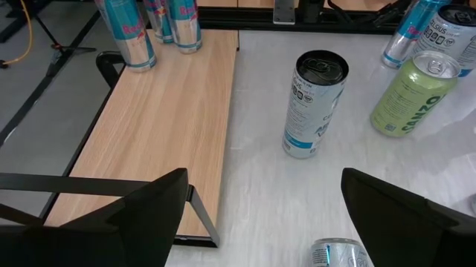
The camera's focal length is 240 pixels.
An arrow drawn on the photo from the green can seen at column 425, row 80 to the silver can seen at column 338, row 252 points which way horizontally, right or left? -> left
Turn the image a quarter turn anticlockwise: which of the silver can seen at column 338, row 252 or the green can seen at column 425, row 80 is then nearer the right-hand edge? -> the silver can
Of the two ends of the x-interval covering the silver can seen at column 338, row 252 and the green can seen at column 425, row 80, which, left or right, is set by the green can seen at column 425, row 80? -> right
